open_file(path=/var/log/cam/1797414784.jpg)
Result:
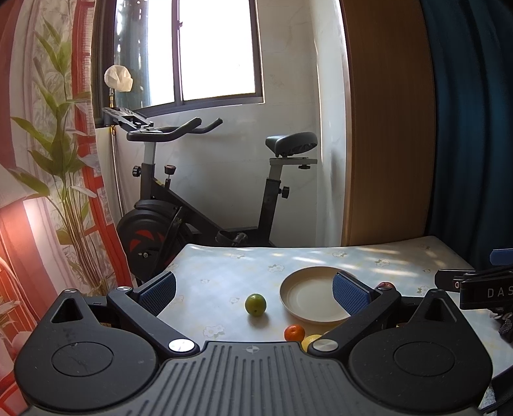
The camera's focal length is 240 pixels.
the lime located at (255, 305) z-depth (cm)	47
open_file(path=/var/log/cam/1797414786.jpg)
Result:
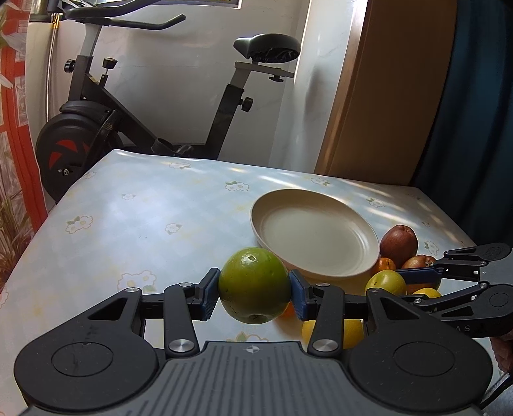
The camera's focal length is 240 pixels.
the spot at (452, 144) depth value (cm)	55
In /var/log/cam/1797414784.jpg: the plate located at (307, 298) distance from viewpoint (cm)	52
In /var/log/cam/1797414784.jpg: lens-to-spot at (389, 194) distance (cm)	70
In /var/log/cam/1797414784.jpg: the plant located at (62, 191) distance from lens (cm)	58
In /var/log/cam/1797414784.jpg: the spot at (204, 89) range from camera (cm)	132
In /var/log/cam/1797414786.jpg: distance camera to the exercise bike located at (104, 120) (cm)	71
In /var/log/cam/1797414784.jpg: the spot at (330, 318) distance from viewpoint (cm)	46
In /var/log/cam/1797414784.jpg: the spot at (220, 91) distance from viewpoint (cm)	133
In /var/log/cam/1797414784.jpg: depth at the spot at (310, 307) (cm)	49
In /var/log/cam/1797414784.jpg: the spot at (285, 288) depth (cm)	54
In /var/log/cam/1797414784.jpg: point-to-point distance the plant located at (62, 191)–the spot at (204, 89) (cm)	104
